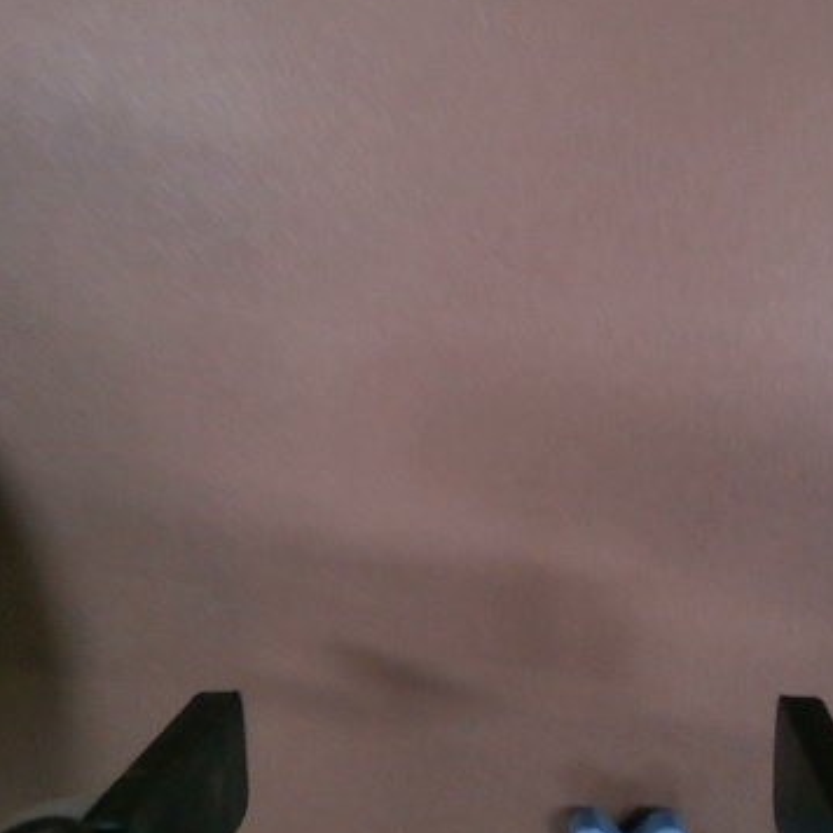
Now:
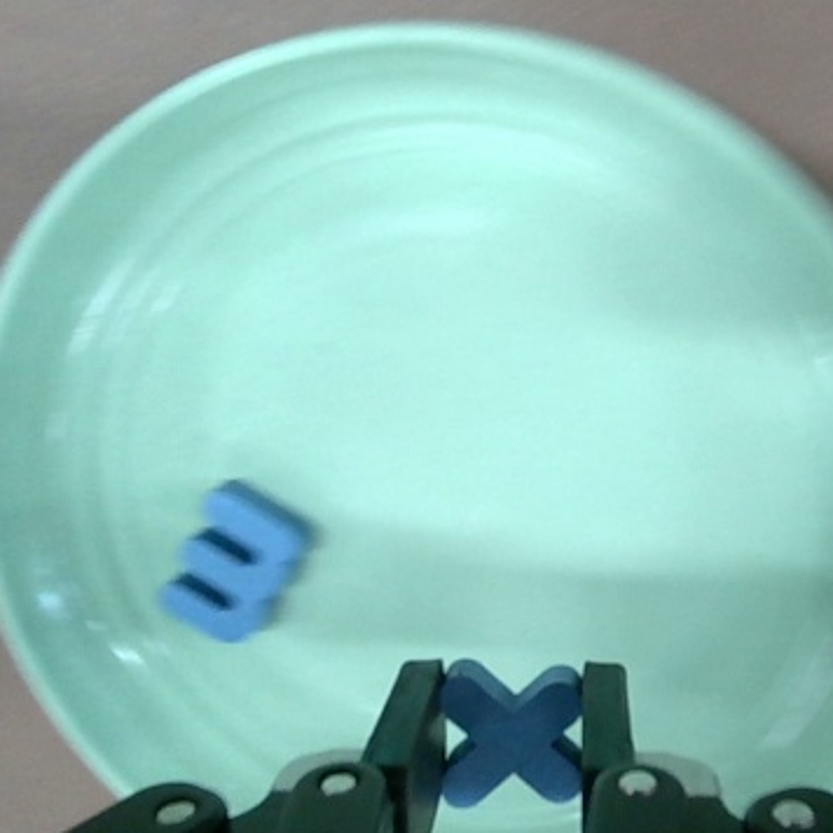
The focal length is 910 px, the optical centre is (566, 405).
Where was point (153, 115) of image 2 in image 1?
out of view
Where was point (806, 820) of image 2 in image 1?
on the gripper
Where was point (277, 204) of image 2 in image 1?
out of view
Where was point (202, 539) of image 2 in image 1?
out of view
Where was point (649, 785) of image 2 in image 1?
on the gripper
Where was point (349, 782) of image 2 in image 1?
on the gripper
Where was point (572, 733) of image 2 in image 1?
moved
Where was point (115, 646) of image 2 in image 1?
out of view
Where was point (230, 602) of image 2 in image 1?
out of view
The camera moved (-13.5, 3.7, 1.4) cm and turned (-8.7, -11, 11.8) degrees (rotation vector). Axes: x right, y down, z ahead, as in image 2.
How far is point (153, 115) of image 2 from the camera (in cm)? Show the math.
Same point in image 1: out of view, so can't triangulate
Estimated depth ≈ 16.2 cm
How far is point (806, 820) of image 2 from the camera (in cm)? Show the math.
Same point in image 1: it moves with the camera, so can't triangulate
Estimated depth ≈ 10.8 cm
